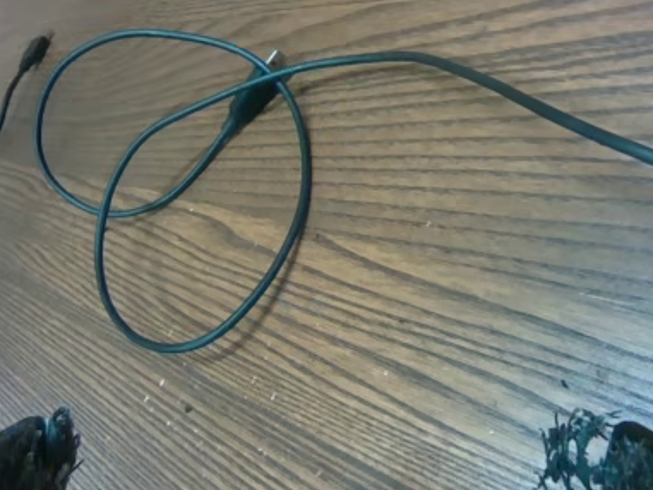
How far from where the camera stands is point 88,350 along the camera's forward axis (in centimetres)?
29.0

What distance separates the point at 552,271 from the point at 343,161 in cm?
10.4

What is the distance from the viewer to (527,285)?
0.17 meters

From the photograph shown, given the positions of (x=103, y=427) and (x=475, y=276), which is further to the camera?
(x=103, y=427)

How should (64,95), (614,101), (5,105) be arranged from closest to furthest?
1. (614,101)
2. (64,95)
3. (5,105)

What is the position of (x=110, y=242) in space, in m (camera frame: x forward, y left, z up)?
(0.318, 0.122, 0.002)

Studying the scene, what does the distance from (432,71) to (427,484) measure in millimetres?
161

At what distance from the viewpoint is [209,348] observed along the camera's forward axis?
24.2 cm

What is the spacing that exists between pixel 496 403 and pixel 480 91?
4.67 inches

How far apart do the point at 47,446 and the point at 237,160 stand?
21.0 centimetres

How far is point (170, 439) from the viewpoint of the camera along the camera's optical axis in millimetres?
234

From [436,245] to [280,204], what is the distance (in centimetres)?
8.3

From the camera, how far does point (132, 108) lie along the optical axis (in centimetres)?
36.7

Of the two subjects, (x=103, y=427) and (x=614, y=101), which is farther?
(x=103, y=427)

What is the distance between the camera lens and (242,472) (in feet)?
0.68

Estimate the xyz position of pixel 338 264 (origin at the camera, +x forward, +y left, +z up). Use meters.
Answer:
(0.221, -0.005, -0.008)

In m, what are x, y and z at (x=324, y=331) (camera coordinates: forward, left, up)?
(0.212, 0.000, -0.033)

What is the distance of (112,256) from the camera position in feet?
1.02

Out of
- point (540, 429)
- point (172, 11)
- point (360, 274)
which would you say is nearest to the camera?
point (540, 429)

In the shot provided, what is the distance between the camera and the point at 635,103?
0.18 metres

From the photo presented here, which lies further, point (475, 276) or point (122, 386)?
point (122, 386)

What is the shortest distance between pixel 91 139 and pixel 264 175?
0.585 ft

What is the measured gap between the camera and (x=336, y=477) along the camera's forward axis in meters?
0.19
